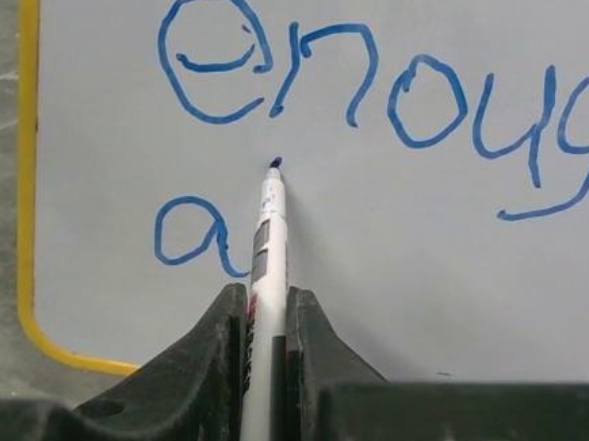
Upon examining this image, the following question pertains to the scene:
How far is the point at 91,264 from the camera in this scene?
0.222 m

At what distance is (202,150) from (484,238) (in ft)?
0.354

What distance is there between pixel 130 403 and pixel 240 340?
45mm

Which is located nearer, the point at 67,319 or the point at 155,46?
the point at 155,46

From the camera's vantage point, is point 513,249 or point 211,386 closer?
point 211,386

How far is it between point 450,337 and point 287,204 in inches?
3.47

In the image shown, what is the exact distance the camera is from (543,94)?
0.194 metres

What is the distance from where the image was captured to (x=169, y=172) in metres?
0.206

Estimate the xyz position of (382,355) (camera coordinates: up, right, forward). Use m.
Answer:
(-0.056, 0.036, 0.241)

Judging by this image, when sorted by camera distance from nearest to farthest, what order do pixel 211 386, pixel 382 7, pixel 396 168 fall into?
1. pixel 211 386
2. pixel 382 7
3. pixel 396 168

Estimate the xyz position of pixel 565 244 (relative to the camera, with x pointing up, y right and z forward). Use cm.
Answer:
(-0.9, 10.1, 21.9)

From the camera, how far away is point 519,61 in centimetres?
19.0

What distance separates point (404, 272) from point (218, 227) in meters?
0.072

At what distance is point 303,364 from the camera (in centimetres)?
9.5

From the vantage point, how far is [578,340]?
237mm

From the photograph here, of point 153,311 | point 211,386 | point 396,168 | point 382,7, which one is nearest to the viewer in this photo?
point 211,386

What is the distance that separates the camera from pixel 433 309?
0.759 ft

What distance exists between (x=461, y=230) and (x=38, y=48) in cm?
15.7

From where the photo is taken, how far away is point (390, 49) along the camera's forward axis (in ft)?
0.618

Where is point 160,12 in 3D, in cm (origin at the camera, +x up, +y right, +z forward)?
(6.4, -4.2, 18.3)

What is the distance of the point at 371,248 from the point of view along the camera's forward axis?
0.220 metres

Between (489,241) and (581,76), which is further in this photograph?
(489,241)

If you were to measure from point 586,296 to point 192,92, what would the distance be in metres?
0.168
